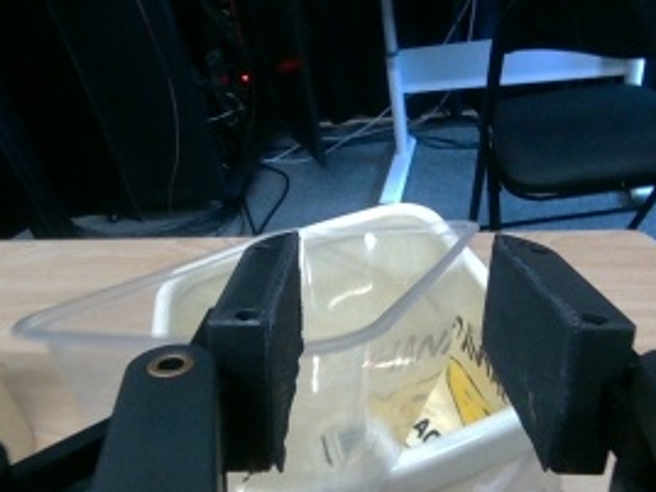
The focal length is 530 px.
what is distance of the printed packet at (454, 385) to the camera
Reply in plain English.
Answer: 330 mm.
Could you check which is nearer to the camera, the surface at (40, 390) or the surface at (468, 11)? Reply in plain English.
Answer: Looks like the surface at (40, 390).
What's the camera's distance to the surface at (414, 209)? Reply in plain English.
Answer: Depth: 298 mm.
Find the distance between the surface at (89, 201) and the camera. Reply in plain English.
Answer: Somewhere near 1656 mm.
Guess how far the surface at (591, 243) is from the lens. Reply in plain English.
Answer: Approximately 475 mm.
